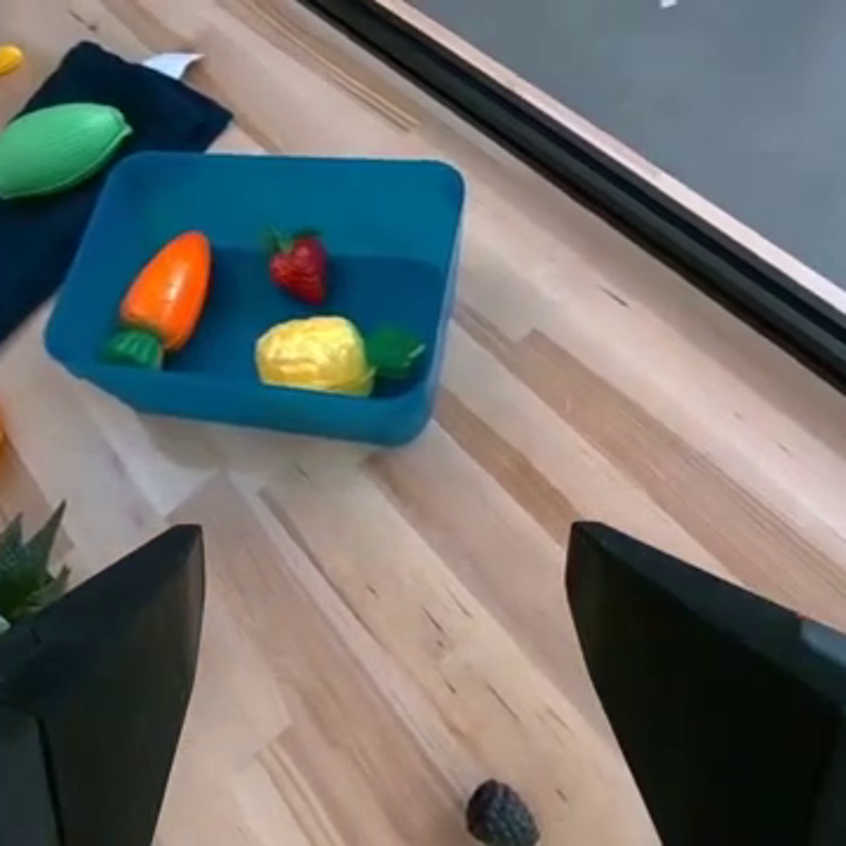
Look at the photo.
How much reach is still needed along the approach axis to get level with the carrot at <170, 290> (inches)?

About 11.8 inches

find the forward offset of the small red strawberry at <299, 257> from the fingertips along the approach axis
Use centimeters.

About 30.3 centimeters

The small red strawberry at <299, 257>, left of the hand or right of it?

Left

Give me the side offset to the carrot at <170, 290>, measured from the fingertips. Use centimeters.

9.0 centimeters left

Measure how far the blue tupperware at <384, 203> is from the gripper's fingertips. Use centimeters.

About 30.3 centimeters

